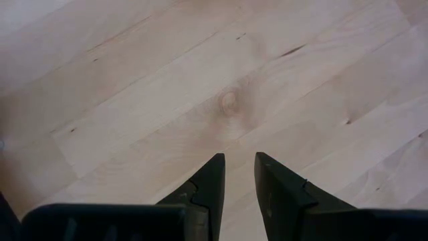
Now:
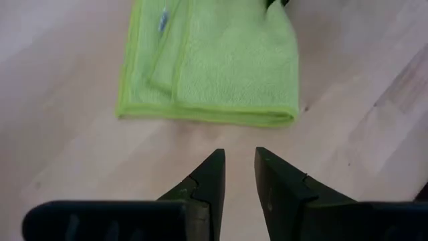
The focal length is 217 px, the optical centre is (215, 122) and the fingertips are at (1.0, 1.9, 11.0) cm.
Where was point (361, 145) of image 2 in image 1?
[395, 173]
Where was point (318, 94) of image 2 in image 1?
[364, 110]
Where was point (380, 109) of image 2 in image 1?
[424, 141]
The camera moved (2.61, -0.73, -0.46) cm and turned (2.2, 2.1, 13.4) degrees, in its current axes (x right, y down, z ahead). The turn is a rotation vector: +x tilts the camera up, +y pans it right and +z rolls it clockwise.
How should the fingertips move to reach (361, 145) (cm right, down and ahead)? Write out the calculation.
Match in image 1: (395, 173)
Lens distortion: small
Corrected for the turn = (395, 173) rotated by (-2.2, -2.1, -13.4) degrees = (391, 139)
Parallax in x = 391 - 361 = 30 px
Pixels from centre = 391 - 215 = 176 px
Depth = (focal length · move right - pixels from centre · move ahead) / parallax = (217 · 2.61 - 176 · (-0.46)) / 30 = (566.37 - (-80.96)) / 30 = 647.33 / 30 = 21.6 cm
Right of the camera ≈ 14.7 cm
Down from the camera ≈ 2.3 cm
Offset = (right, down, depth) - fingertips = (14.7, 2.3, 21.6) - (1.0, 1.9, 11.0) = (13.7, 0.4, 10.6) cm
Would closing now pinch that exact spot? no
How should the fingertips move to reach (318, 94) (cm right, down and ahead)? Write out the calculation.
Match in image 1: (364, 110)
Lens distortion: small
Corrected for the turn = (364, 110) rotated by (-2.2, -2.1, -13.4) degrees = (346, 86)
Parallax in x = 346 - 318 = 28 px
Pixels from centre = 346 - 215 = 131 px
Depth = (focal length · move right - pixels from centre · move ahead) / parallax = (217 · 2.61 - 131 · (-0.46)) / 28 = (566.37 - (-60.26)) / 28 = 626.63 / 28 = 22.4 cm
Right of the camera = (x - centre x) · depth / focal length = (318 - 215) · 22.4 / 217 = 10.6 cm
Down from the camera = (y - centre y) · depth / focal length = (94 - 122) · 22.4 / 217 = -2.9 cm
Offset = (right, down, depth) - fingertips = (10.6, -2.9, 22.4) - (1.0, 1.9, 11.0) = (9.6, -4.8, 11.4) cm
Would closing now pinch that exact spot? no
